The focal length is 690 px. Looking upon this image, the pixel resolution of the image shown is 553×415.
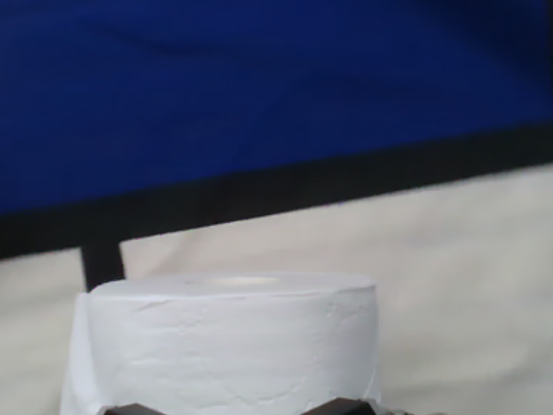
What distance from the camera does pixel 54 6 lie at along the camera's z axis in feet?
1.19

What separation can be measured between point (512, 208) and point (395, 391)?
0.12 meters

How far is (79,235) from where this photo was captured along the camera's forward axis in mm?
359

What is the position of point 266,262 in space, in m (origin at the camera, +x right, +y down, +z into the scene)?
(-0.005, 0.029, 0.366)

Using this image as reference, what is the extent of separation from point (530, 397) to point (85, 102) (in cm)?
28.3

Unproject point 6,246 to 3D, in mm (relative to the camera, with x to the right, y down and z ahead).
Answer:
(-140, 20, 355)

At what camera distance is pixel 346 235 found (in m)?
0.37

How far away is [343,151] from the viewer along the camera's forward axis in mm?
372

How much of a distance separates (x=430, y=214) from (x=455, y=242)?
20mm

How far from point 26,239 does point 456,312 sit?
0.23 m

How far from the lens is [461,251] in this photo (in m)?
0.38

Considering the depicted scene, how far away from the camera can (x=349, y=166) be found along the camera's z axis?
372 millimetres

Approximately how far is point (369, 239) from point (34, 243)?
6.92 inches

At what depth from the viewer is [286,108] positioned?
371 millimetres

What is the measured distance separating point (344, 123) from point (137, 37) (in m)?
0.12

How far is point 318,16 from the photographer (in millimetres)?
374

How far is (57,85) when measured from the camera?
0.36 metres

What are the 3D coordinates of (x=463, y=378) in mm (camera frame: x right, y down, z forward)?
(99, 91, 372)
